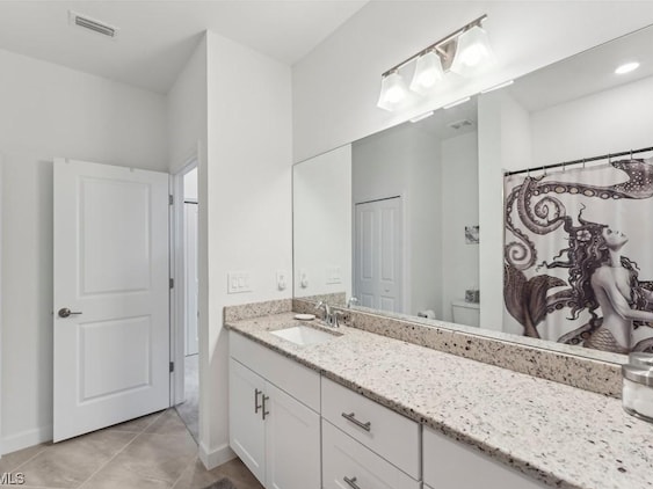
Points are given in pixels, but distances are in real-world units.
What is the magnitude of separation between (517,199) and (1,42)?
10.4 feet

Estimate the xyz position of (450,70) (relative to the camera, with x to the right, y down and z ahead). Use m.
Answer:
(0.55, -0.77, 1.45)

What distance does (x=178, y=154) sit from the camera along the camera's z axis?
8.28ft

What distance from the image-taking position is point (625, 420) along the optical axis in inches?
34.8

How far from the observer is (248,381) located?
1761 millimetres

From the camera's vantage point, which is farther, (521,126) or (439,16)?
(439,16)

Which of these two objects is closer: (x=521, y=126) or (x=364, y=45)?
(x=521, y=126)

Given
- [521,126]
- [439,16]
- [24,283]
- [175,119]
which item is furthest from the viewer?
[175,119]

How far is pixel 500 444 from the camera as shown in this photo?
767 millimetres

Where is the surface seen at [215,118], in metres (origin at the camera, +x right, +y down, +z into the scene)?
(-0.71, -0.80, 2.01)

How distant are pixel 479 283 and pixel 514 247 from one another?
207mm

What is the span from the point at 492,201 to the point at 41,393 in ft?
10.1

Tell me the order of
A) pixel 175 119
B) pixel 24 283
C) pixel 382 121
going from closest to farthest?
pixel 382 121 < pixel 24 283 < pixel 175 119

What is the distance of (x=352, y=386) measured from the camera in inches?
43.9

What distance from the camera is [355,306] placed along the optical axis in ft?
6.49

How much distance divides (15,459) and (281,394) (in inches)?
77.0

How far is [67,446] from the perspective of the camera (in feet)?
6.95

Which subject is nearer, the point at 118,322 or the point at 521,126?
the point at 521,126

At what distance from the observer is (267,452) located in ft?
5.20

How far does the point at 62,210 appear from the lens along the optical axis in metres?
2.20

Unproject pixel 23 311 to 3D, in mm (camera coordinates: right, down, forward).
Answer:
(-2090, 460, 2146)

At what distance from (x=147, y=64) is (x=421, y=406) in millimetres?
2758

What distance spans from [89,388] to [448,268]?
2.60 meters
